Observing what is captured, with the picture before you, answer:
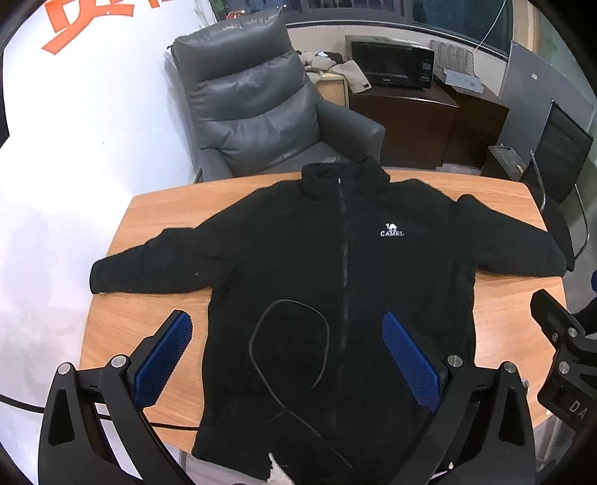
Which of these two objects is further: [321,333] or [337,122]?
[337,122]

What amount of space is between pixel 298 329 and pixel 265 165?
2.746 ft

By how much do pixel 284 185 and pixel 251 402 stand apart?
46.0cm

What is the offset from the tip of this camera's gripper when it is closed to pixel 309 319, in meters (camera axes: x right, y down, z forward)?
(0.032, 0.085, 0.248)

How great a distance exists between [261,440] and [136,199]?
2.635ft

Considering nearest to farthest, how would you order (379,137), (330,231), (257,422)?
(257,422) → (330,231) → (379,137)

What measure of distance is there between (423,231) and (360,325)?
23.0 centimetres

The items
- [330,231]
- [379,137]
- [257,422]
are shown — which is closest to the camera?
[257,422]

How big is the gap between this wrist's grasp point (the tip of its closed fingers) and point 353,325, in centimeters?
26.6

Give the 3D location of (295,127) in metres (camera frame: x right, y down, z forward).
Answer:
(0.021, -0.555, 0.967)

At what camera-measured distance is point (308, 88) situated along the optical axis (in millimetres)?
910

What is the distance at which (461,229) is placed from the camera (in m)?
0.394

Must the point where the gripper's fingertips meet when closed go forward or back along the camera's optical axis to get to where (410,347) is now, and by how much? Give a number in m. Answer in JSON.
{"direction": "back", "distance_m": 0.051}

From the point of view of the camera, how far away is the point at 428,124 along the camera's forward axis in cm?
107.7

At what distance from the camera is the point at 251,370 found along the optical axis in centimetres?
35.1

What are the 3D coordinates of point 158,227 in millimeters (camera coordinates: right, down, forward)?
(-373, -59, 574)

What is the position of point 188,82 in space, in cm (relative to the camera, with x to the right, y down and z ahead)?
(-41.9, -67.6, 69.8)

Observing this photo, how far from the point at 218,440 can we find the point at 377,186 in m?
0.608

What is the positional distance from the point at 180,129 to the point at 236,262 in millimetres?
807

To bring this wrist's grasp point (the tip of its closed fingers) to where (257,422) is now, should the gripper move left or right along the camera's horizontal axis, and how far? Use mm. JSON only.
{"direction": "left", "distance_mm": 55}

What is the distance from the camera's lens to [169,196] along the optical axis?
2.068 ft

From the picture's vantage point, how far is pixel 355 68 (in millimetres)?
948

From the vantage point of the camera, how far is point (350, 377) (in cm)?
31.5

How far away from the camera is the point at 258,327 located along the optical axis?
38.8 centimetres

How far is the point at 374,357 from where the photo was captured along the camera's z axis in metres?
0.320

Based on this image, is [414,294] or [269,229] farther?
[269,229]

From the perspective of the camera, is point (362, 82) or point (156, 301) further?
point (362, 82)
